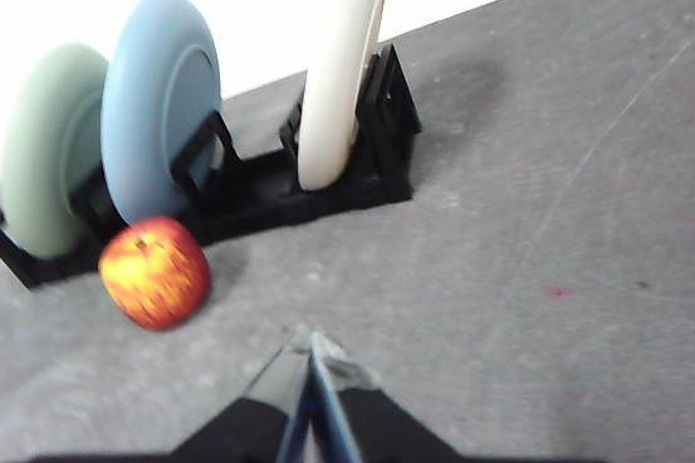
the apple at (155,268) left/right of gripper: Left
the blue plate at (164,77) left/right of gripper: Left
approach-axis distance from the gripper tips to the blue plate at (164,77): 0.297 meters
forward gap from the jaw tips along the gripper's pointing direction to the apple at (155,268): 0.226 meters
